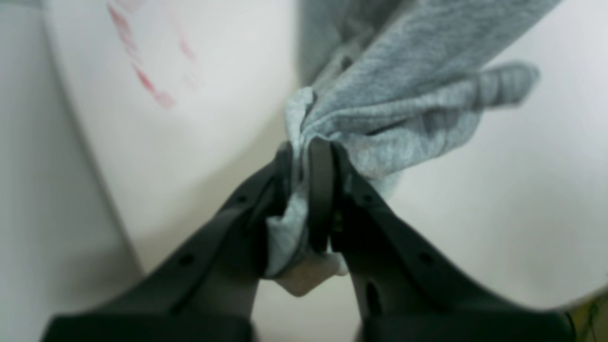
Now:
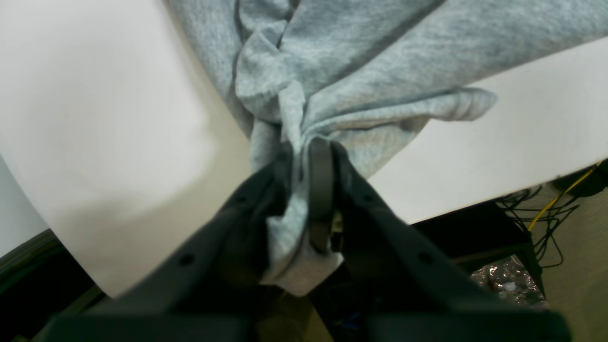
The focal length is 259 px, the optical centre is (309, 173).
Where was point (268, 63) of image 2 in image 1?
hidden
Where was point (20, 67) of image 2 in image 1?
[171, 186]
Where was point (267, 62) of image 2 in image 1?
hidden
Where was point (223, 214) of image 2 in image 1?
on the gripper
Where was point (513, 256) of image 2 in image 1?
out of view
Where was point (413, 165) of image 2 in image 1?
hidden
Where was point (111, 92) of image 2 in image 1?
hidden
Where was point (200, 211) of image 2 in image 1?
[285, 307]
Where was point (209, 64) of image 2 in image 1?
hidden
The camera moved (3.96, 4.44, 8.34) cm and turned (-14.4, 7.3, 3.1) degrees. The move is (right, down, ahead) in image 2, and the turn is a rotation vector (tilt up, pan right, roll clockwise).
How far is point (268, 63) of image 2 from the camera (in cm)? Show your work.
Match in image 1: hidden, so can't triangulate
Estimated depth: about 13.9 cm
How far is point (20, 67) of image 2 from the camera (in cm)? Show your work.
Match in image 1: (171, 186)
Lens distortion: too large to triangulate
Estimated depth: about 23.5 cm
